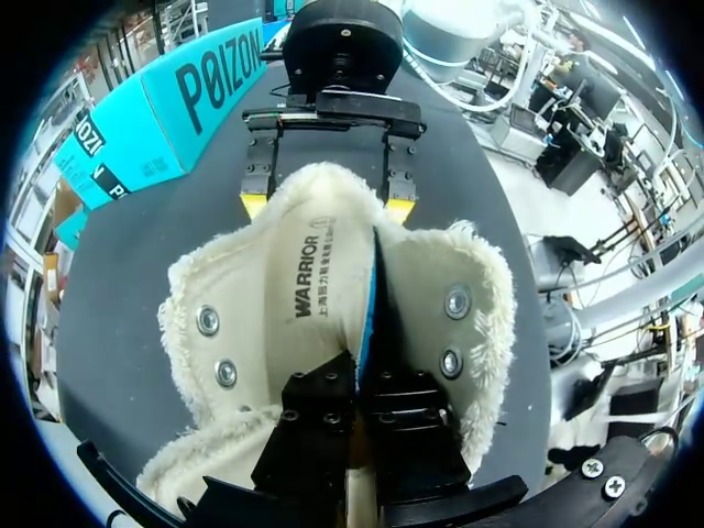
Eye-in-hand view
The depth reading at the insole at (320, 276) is 4.8 inches.
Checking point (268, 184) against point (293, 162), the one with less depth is point (268, 184).
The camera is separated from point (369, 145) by 9.5 inches.
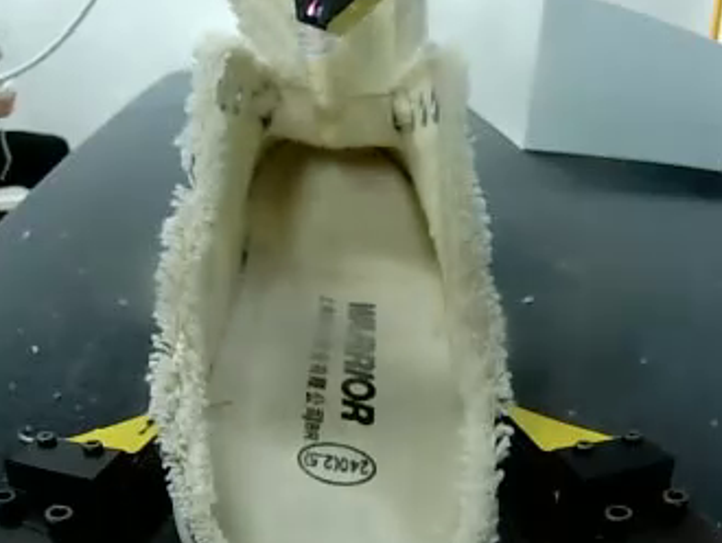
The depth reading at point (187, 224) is 4.0 inches.
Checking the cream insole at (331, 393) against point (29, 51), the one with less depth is the cream insole at (331, 393).
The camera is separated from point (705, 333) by 7.1 inches.
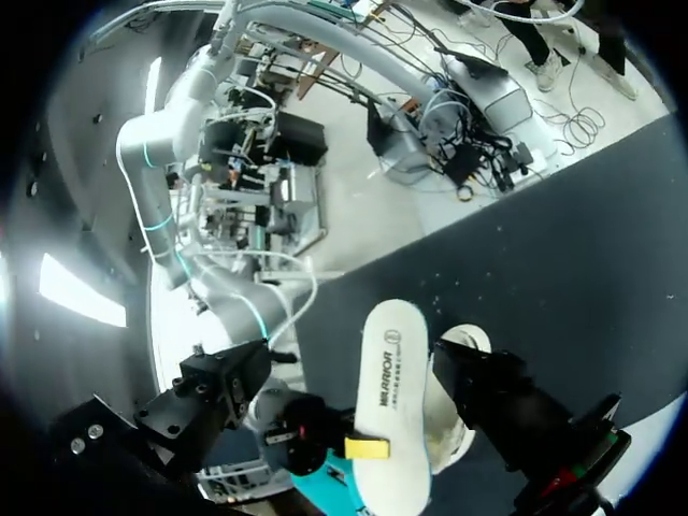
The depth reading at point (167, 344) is 134.9 inches.
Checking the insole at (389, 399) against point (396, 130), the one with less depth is the insole at (389, 399).
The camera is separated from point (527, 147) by 23.8 inches.
